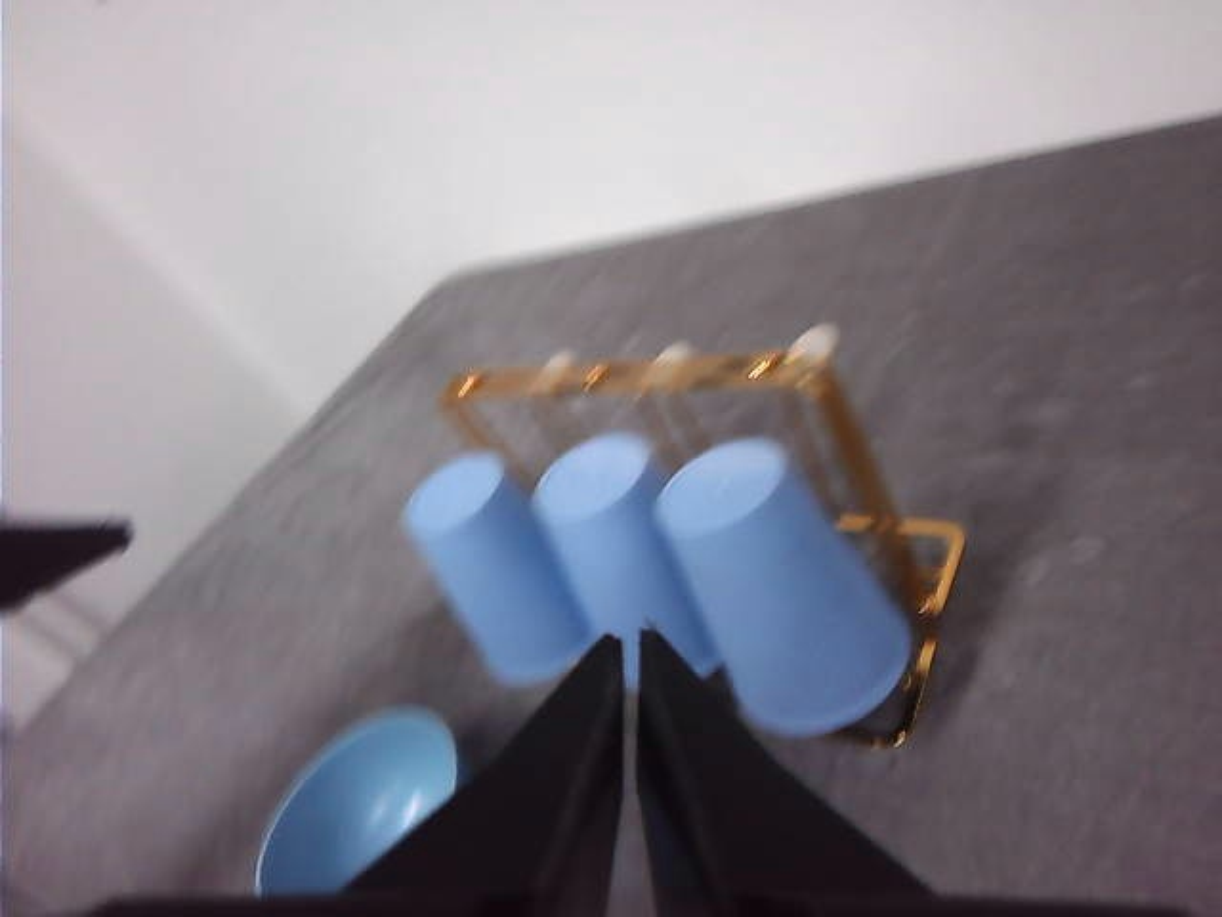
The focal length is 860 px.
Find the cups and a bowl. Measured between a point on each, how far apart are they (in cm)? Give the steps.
Cups: at (783, 583), depth ≈ 33.1 cm
Bowl: at (365, 812), depth ≈ 48.3 cm
Gap in the image plane ≈ 25.5 cm
Depth gap = 48.3 - 33.1 = 15.2 cm
Straight-line distance = √(gap in the image plane² + depth gap²) = √(25.5² + 15.2²) = 29.7 cm
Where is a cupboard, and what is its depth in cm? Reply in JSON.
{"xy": [930, 575], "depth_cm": 44.0}
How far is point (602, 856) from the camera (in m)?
0.102
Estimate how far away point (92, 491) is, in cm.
139.2
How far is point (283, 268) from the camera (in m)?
1.259
